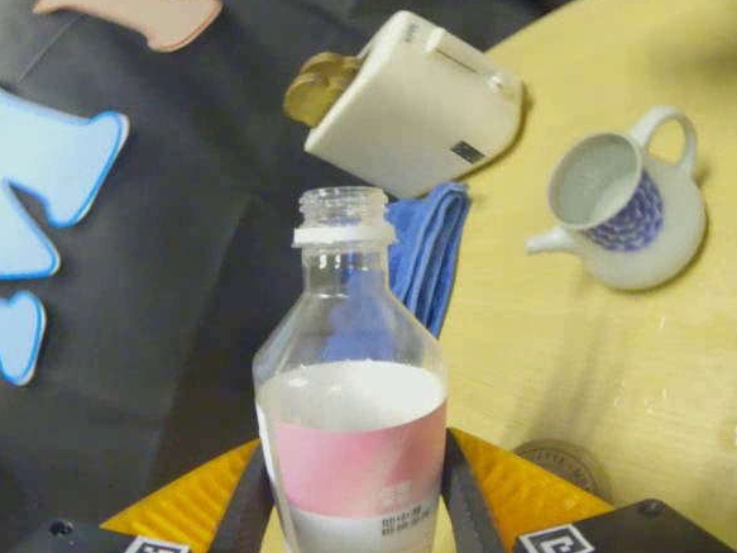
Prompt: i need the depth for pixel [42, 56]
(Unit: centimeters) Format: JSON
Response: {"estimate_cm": 32.6}

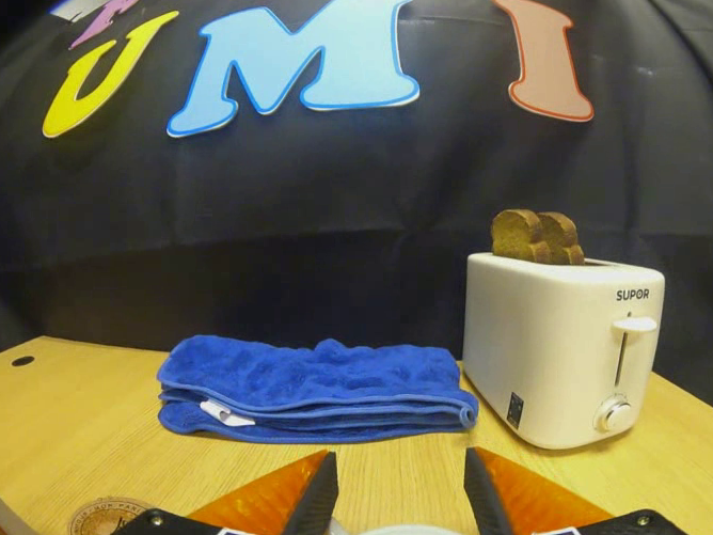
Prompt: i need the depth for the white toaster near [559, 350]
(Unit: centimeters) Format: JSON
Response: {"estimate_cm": 19.6}

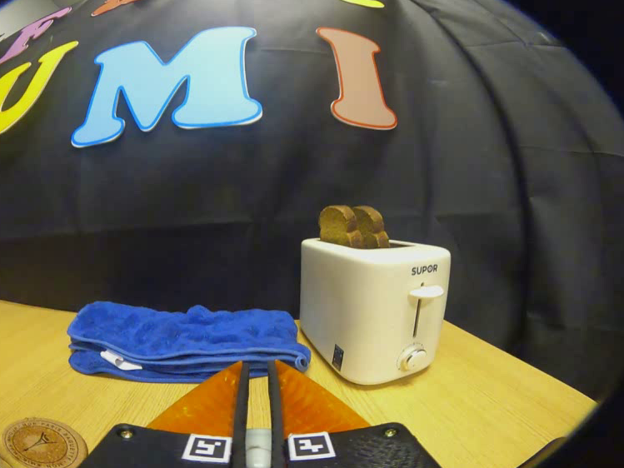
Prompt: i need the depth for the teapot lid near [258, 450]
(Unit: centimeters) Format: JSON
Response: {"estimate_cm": 6.3}

